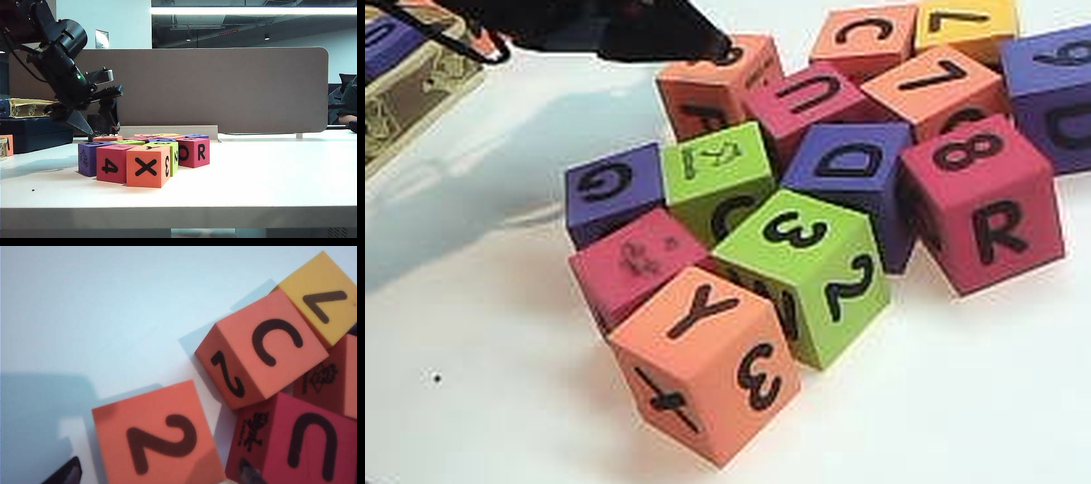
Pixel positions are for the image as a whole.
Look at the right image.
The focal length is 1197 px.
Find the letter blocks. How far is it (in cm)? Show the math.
Position in the image: (796, 205)
Edges: (765, 203), (868, 327)
Apparent span = sqrt((868 - 765)**2 + (327 - 203)**2) = 161 px
Actual span ~ 7.0 cm
Distance = focal length * actual span / apparent span = 1197 * 7.0 / 161 = 52.0 cm
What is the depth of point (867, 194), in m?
0.524
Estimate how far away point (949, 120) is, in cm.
55.9
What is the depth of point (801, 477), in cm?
46.8
